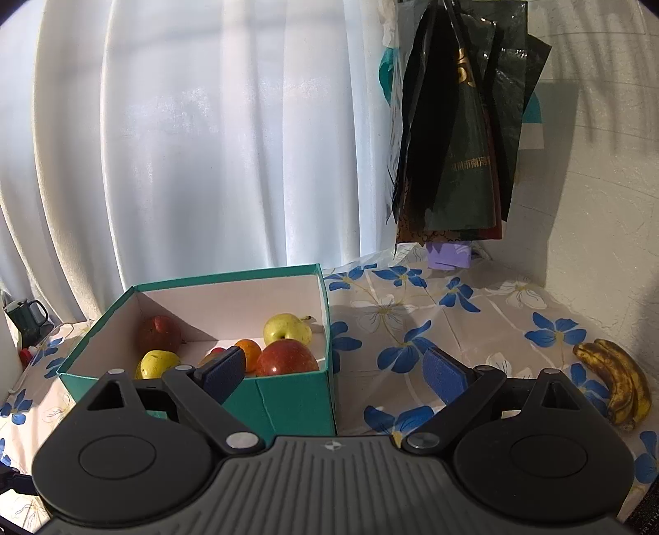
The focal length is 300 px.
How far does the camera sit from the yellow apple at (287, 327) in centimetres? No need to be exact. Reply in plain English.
Close to 37 centimetres.

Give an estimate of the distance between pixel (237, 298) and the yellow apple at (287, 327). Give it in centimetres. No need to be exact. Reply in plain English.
Best guess: 9 centimetres.

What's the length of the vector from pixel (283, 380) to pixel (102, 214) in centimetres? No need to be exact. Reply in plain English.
Roughly 49 centimetres.

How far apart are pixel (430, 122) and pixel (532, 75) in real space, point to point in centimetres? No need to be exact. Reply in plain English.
The distance is about 16 centimetres.

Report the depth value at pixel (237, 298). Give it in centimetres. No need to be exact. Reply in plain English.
The depth is 41 centimetres.

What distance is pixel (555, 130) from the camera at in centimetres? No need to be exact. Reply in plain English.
Its depth is about 36 centimetres.

